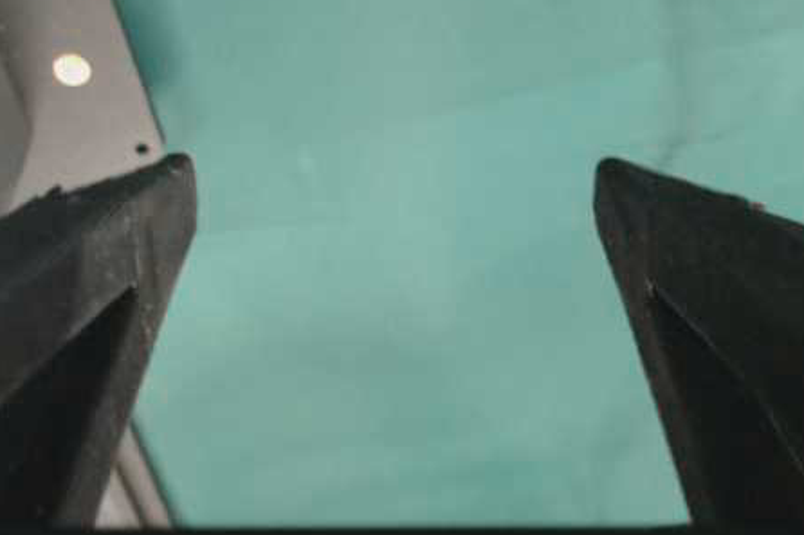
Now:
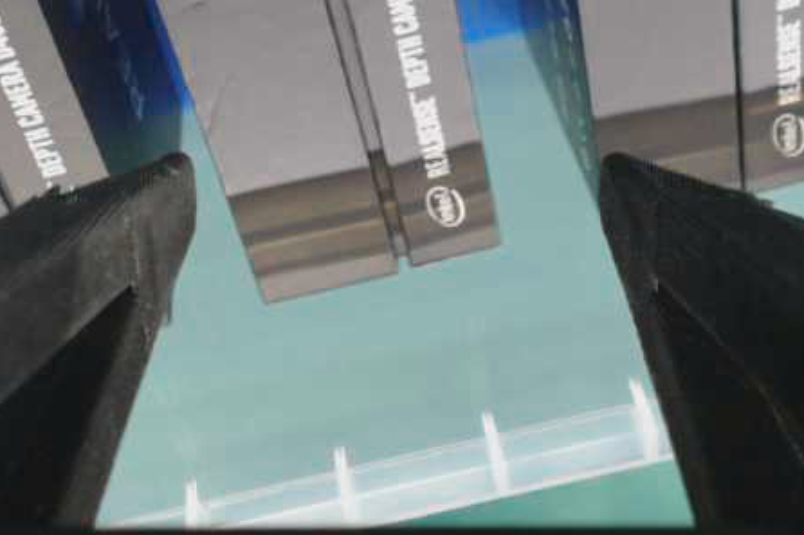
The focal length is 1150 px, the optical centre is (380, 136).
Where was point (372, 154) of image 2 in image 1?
out of view
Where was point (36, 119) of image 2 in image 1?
out of view
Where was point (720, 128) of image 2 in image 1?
out of view
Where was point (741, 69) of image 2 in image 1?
out of view
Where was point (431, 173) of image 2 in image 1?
out of view
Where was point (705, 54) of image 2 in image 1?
out of view
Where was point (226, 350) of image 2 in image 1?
out of view
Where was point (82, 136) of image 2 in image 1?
out of view
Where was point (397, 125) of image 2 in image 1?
out of view
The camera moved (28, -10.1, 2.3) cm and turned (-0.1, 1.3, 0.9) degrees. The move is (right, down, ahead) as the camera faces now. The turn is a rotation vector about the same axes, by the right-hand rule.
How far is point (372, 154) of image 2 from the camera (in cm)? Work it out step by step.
Same point in image 1: out of view, so can't triangulate
Depth by eye ≈ 23.8 cm
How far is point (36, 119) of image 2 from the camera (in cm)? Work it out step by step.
Same point in image 1: out of view, so can't triangulate
Depth by eye ≈ 22.4 cm
